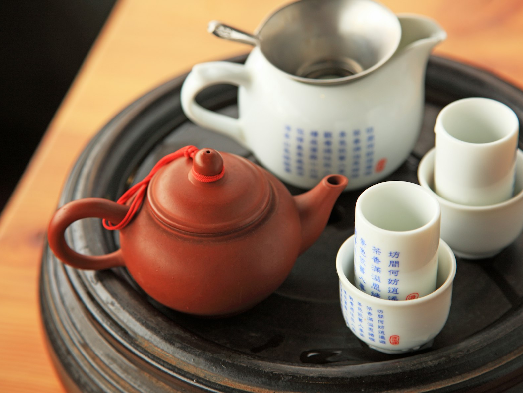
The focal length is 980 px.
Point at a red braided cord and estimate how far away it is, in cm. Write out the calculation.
Pixel: (143, 185)
Opposite edges: (104, 227), (194, 146)
Size in pixels = √((194 - 104)² + (227 - 146)²) = 121 px
Actual size ≈ 5.9 cm
Distance = focal length · actual size / size in pixels = 980 · 5.9 / 121 = 47.8 cm
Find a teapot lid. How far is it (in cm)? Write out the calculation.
Pixel: (210, 193)
Opposite edges: (148, 194), (272, 192)
Size in pixels = √((272 - 148)² + (194 - 192)²) = 124 px
Actual size ≈ 5.8 cm
Distance = focal length · actual size / size in pixels = 980 · 5.8 / 124 = 45.8 cm
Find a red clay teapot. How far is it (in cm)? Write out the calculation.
Pixel: (203, 230)
Opposite edges: (50, 240), (325, 222)
Size in pixels = √((325 - 50)² + (240 - 222)²) = 276 px
Actual size ≈ 13.0 cm
Distance = focal length · actual size / size in pixels = 980 · 13.0 / 276 = 46.2 cm
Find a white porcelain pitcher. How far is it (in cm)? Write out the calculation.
Pixel: (324, 110)
Opposite edges: (189, 117), (423, 101)
Size in pixels = √((423 - 189)² + (117 - 101)²) = 235 px
Actual size ≈ 12.6 cm
Distance = focal length · actual size / size in pixels = 980 · 12.6 / 235 = 52.5 cm
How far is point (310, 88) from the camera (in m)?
0.51
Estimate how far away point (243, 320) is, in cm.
49.6
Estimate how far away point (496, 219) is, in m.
0.49
